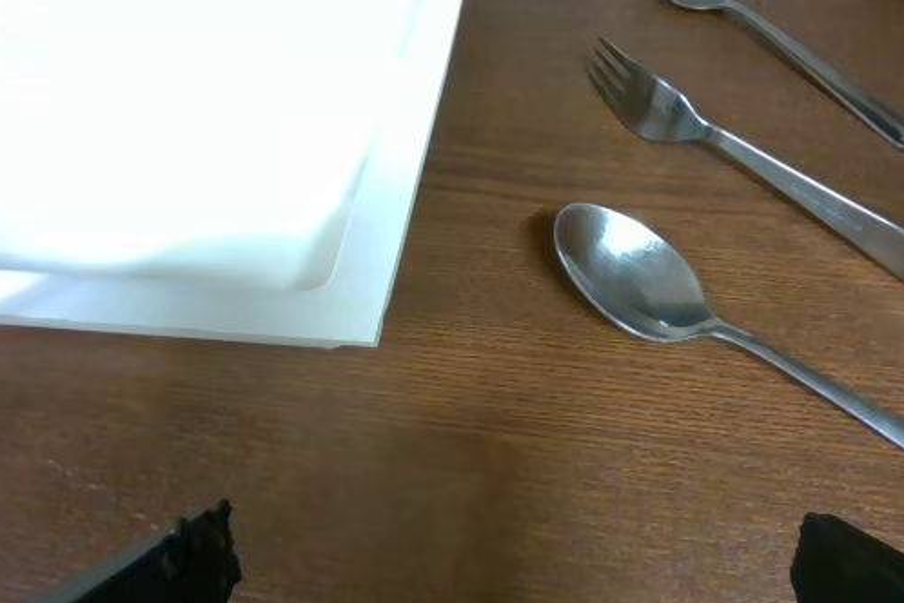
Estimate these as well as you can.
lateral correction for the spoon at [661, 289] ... right
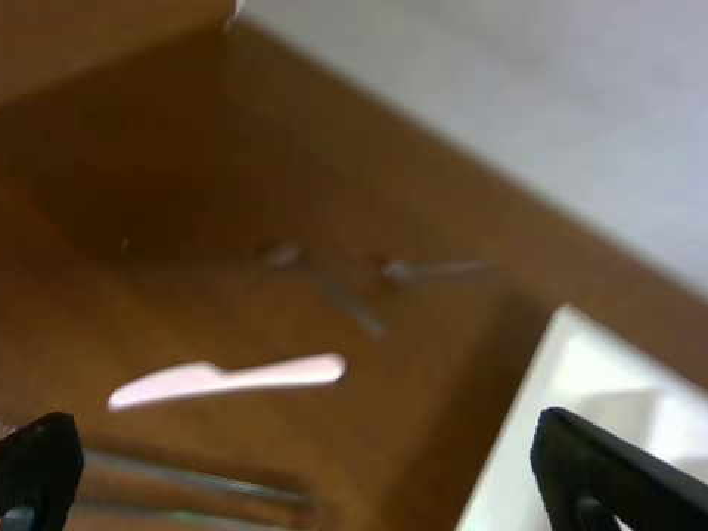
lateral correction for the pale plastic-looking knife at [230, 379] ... left
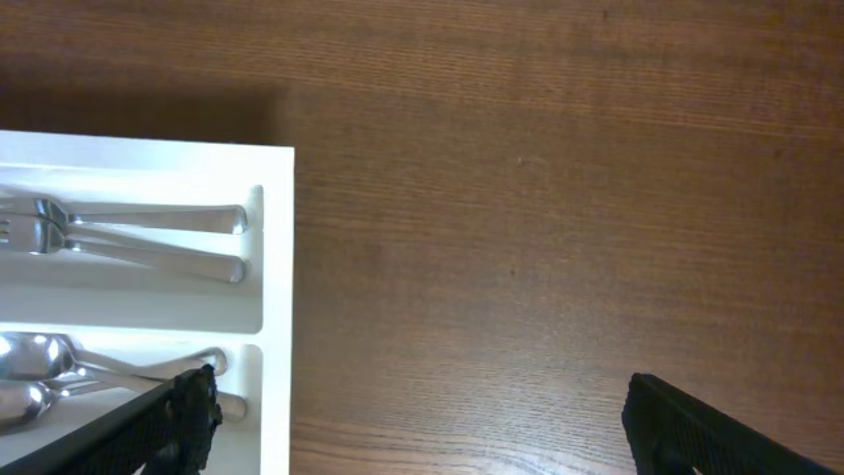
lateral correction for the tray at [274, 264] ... left
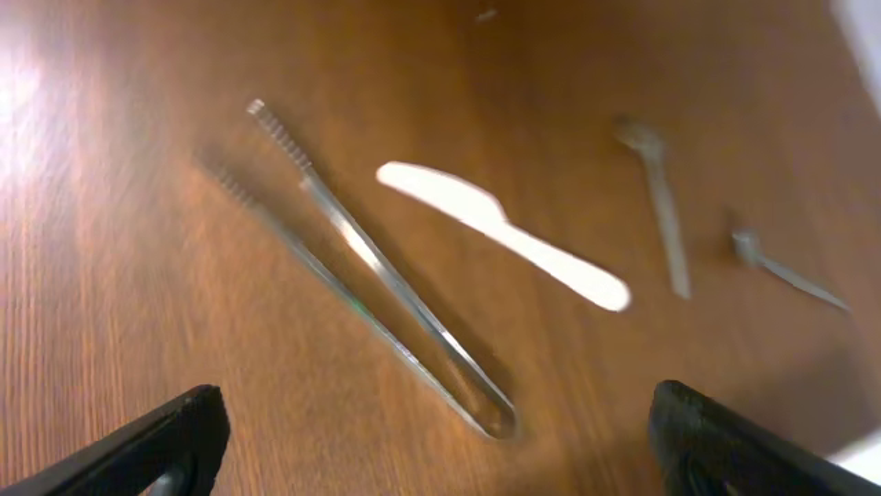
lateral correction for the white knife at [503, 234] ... right
